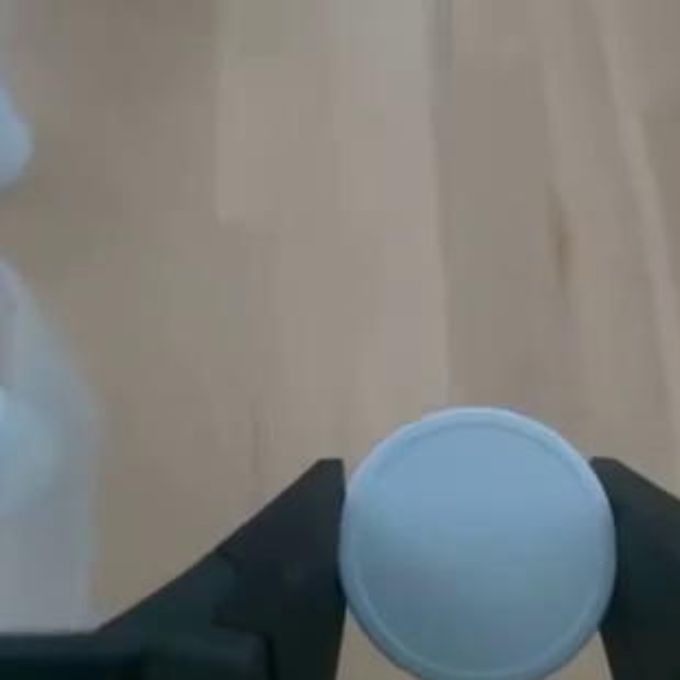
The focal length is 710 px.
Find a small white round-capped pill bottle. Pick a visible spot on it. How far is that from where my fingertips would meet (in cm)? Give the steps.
Where the fingertips would meet: at (451, 510), depth ≈ 10.9 cm
Small white round-capped pill bottle: at (477, 547), depth ≈ 8.9 cm
Ahead = object depth - fingertip depth = 8.9 - 10.9 = -2.0 cm
Right of the fingertips ≈ 0.1 cm
Down from the fingertips ≈ 0.1 cm
Distance = sqrt(ahead^2 + right^2 + down^2) = sqrt((-2.0)^2 + 0.1^2 + 0.1^2) = 2.0 cm
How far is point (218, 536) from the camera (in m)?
0.252
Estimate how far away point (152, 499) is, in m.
0.256
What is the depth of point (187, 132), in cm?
30.6
